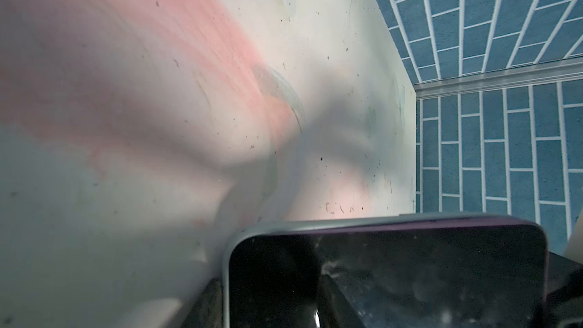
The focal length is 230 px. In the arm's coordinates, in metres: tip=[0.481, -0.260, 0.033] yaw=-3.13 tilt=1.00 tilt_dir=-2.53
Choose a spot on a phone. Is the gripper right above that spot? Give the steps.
Phone: at (376, 284)
Where the gripper would land: (266, 287)
Gap right in the image ~ 0.027 m
Gap up in the image ~ 0.001 m
Image right, in the arm's axes = (cos(yaw), sin(yaw)) = (cos(-3.13), sin(-3.13)) = (-1.000, -0.012)
Image up, in the arm's axes = (-sin(yaw), cos(yaw)) = (0.012, -1.000)
Move = gap right * image right + gap up * image up = 0.027 * (-1.000, -0.012) + 0.001 * (0.012, -1.000) = (-0.027, -0.001) m
Goal = tip + move = (0.481, -0.260) + (-0.027, -0.001) = (0.454, -0.261) m
Length of the move = sqrt((-0.027)**2 + (-0.001)**2) = 0.027 m
Lined up (within 0.02 m)? 0.027 >= 0.02, so no
